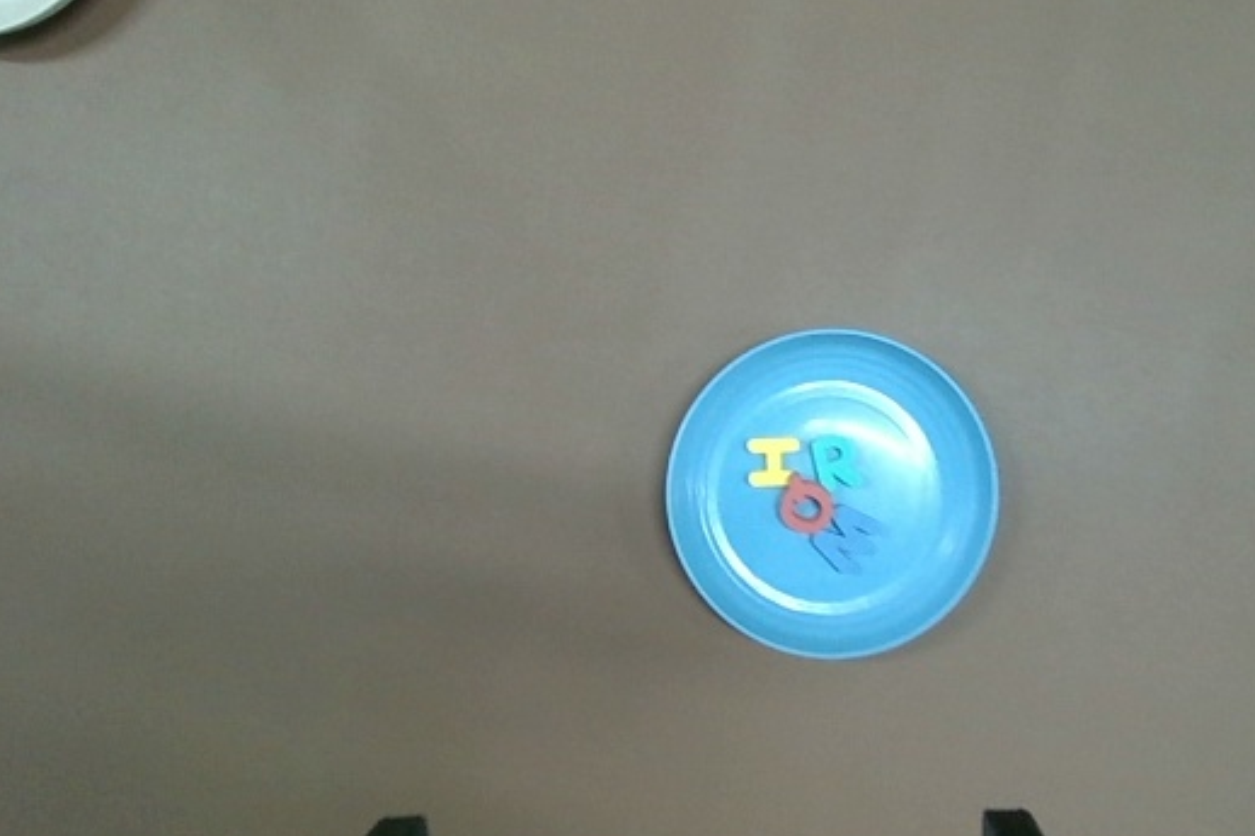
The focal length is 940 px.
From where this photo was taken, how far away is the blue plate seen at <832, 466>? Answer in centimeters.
It's about 57.3 centimeters away.
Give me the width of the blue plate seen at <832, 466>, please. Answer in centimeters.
roughly 19.6 centimeters
